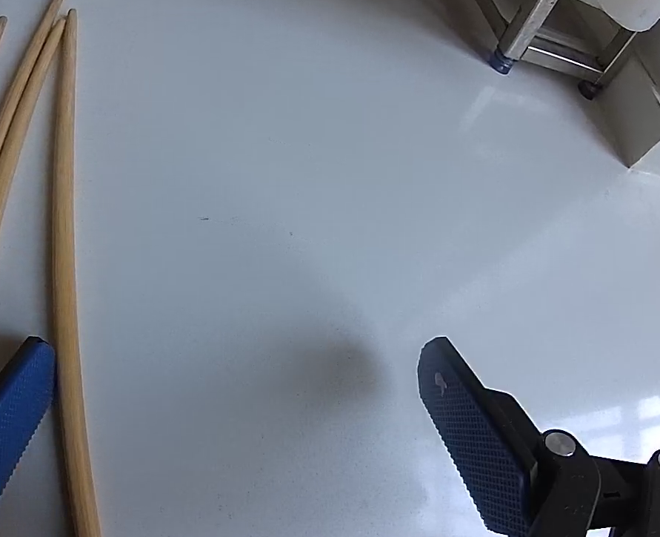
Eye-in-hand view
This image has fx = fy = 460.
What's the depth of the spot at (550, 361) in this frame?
14.9 centimeters
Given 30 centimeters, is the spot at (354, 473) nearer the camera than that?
yep
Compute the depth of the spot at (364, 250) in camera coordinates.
14.3 centimeters
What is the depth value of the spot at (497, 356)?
14.3 centimeters
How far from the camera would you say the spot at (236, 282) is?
12.8 centimeters
